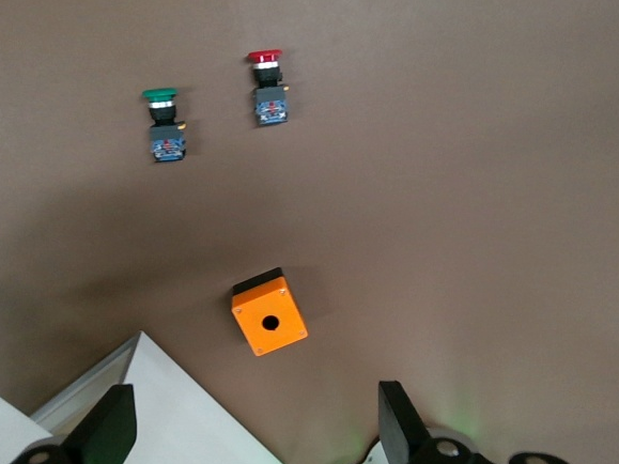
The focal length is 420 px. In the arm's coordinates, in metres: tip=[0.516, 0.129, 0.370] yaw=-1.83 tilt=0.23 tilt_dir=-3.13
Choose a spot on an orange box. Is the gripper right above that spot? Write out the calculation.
Orange box: at (266, 312)
Going straight down, the gripper lands at: (253, 188)
Error right in the picture ≈ 0.011 m
Error up in the picture ≈ -0.143 m
Picture right, in the arm's axes = (cos(yaw), sin(yaw)) = (cos(-1.83), sin(-1.83)) = (-0.256, -0.967)
Picture up, in the arm's axes = (-sin(yaw), cos(yaw)) = (0.967, -0.256)
Move = error right * picture right + error up * picture up = 0.011 * (-0.256, -0.967) + (-0.143) * (0.967, -0.256) = (-0.141, 0.026) m
Goal = tip + move = (0.516, 0.129) + (-0.141, 0.026) = (0.375, 0.155) m
Distance to move = sqrt((-0.141)^2 + 0.026^2) = 0.143 m
Lined up (within 0.02 m)? 0.143 >= 0.02, so no
